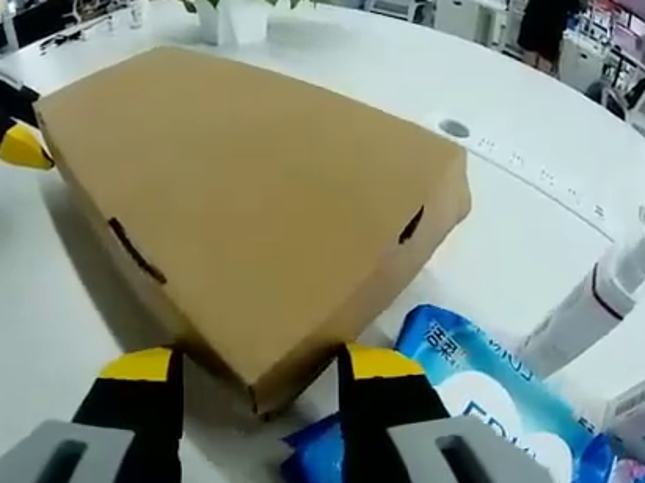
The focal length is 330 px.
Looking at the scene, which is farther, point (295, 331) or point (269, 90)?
point (269, 90)

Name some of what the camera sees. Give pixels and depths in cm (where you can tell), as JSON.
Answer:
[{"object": "box", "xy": [258, 188], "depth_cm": 12.3}, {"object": "white spray bottle", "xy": [595, 297]}]

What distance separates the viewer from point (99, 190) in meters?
0.12

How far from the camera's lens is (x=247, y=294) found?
0.312ft

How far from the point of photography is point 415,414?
0.245 feet

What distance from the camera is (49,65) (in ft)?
1.77

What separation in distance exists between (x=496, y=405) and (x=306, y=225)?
0.401 ft

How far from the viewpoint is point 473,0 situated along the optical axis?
6.715 ft

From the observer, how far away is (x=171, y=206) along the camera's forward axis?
11.5 cm

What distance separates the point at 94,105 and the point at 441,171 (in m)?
0.22

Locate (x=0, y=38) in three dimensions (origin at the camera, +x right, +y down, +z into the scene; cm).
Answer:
(-202.0, -128.7, 102.9)

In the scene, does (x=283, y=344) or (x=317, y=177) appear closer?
(x=283, y=344)

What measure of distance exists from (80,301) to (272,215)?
161 mm

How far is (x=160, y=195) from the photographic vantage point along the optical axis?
118mm

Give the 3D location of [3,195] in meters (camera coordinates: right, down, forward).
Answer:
(-0.337, -0.040, 0.228)

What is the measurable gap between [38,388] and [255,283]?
0.554ft

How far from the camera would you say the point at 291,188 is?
0.409ft

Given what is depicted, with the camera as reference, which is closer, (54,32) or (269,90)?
(269,90)
